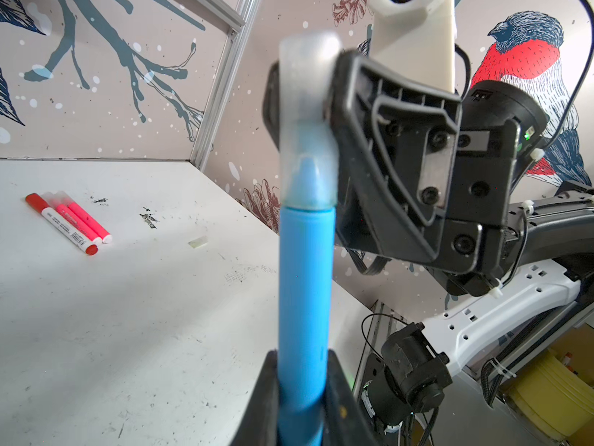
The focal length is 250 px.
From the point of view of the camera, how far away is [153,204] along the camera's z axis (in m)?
0.56

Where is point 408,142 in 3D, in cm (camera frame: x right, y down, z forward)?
(4.5, -3.0, 9.9)

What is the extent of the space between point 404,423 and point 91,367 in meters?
0.43

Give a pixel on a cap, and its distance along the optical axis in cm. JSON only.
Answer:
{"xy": [307, 127], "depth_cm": 5.7}

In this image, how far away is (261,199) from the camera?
808mm

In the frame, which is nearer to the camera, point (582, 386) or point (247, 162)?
point (582, 386)

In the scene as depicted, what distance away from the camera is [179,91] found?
705 mm

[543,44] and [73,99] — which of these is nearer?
[543,44]

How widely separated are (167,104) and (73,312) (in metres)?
0.57

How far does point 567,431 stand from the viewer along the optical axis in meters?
0.51

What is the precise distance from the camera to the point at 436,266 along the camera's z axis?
0.10 m

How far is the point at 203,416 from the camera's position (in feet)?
0.98

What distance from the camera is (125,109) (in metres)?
0.62

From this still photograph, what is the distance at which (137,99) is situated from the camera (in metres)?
0.63

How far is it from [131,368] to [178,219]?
318mm

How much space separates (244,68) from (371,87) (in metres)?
0.81

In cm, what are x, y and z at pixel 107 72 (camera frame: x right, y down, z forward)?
(-41.9, -31.1, 55.0)
